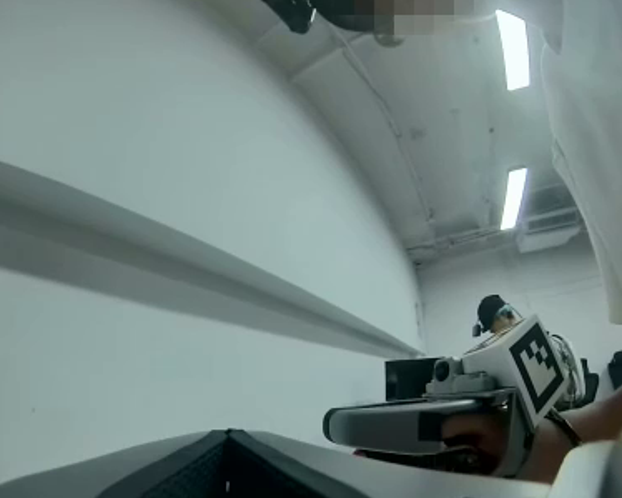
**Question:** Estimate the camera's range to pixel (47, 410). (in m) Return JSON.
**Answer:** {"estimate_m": 0.253}

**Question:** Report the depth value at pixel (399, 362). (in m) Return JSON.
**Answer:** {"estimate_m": 1.463}

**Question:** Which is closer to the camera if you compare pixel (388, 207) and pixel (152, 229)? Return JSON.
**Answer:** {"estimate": "pixel (152, 229)"}

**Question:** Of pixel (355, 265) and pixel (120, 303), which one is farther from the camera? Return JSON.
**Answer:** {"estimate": "pixel (355, 265)"}

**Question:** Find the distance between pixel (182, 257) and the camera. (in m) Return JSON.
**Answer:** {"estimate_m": 0.666}

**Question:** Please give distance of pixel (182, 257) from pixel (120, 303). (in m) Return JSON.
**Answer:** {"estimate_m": 0.228}

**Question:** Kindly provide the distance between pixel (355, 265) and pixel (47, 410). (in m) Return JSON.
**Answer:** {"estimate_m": 1.625}

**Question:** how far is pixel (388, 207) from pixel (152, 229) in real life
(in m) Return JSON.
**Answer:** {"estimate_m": 3.332}

